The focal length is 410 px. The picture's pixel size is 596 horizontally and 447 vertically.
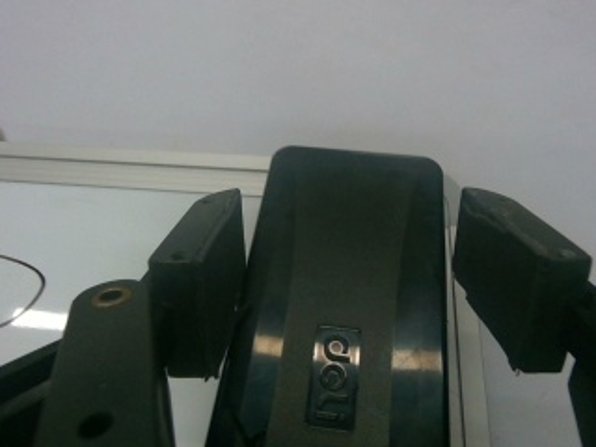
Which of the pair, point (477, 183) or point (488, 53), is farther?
point (488, 53)

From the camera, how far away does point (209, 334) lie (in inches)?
2.87

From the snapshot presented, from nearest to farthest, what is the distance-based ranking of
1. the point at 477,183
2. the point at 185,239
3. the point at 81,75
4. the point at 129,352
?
1. the point at 129,352
2. the point at 185,239
3. the point at 477,183
4. the point at 81,75

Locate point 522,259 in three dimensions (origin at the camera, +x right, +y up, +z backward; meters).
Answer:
(0.040, -0.007, -0.070)

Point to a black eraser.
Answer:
(347, 224)

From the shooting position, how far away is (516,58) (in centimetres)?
18.9

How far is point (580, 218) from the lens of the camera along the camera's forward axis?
5.65 inches

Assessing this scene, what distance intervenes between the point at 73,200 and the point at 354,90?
0.409ft

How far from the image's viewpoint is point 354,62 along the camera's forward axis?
0.637 ft

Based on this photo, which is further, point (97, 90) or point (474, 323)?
point (97, 90)

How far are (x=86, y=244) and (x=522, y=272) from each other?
13.4cm

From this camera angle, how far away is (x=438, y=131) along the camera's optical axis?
16.9 centimetres

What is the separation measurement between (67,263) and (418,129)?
0.143 meters

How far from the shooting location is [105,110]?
18.8cm

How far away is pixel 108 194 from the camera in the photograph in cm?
15.3

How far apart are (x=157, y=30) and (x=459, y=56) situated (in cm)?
15.5

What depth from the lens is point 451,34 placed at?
0.657 feet

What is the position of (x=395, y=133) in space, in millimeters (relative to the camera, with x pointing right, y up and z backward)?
(42, 38, -170)
